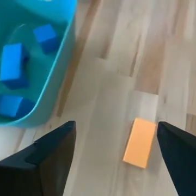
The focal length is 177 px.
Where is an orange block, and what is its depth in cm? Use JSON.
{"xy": [140, 142], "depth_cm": 22.8}
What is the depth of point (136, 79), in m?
0.28
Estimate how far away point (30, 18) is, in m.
0.30
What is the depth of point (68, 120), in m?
0.26
